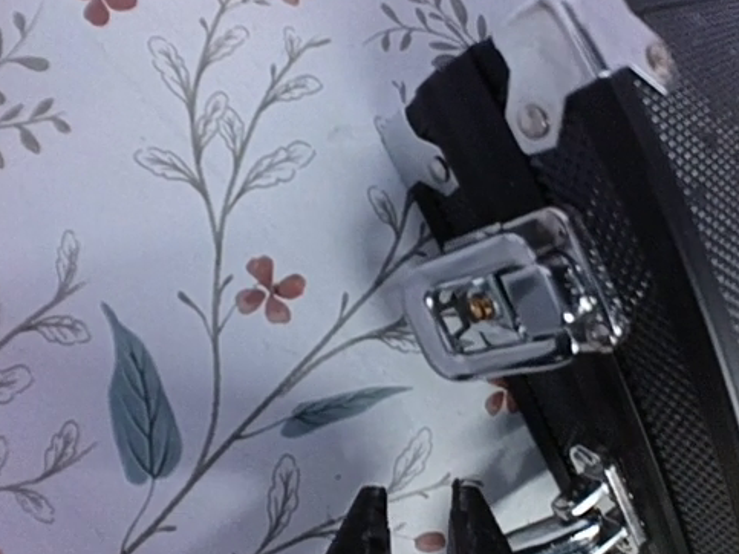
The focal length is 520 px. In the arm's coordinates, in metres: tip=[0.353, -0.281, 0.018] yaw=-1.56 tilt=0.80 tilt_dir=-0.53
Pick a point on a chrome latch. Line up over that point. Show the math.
Chrome latch: pixel (517, 299)
Going straight down, the gripper lands at: (420, 506)
Offset right in the image: about 0.008 m
Offset up in the image: about 0.040 m
Image right, in the arm's axes = (cos(yaw), sin(yaw)) = (cos(-1.56), sin(-1.56)) = (0.011, -1.000)
Image up, in the arm's axes = (-sin(yaw), cos(yaw)) = (1.000, 0.011)
Move = offset right * image right + offset up * image up = 0.008 * (0.011, -1.000) + 0.040 * (1.000, 0.011) = (0.040, -0.008) m
Target = tip + move = (0.353, -0.281) + (0.040, -0.008) = (0.393, -0.289) m
Distance to move = sqrt(0.040^2 + (-0.008)^2) = 0.041 m
Lined up to begin with (within 0.02 m)? 0.041 >= 0.02, so no
